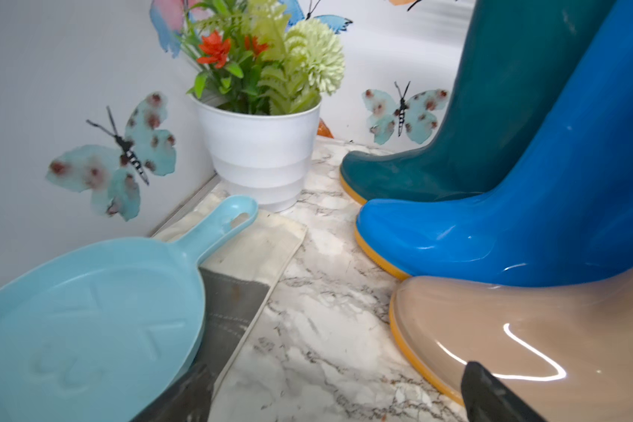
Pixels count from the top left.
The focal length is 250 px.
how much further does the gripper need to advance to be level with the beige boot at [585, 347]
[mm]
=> 43 millimetres.
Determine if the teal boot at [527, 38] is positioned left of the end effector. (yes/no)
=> No.
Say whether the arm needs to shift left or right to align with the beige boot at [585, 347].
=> Right.
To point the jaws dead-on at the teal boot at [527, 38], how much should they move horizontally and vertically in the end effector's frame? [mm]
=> Right by 151 millimetres / up by 123 millimetres.
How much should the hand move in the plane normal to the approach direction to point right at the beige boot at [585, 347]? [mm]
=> Right by 153 millimetres / down by 40 millimetres.
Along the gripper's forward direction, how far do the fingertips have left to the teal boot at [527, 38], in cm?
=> 17.3 centimetres.
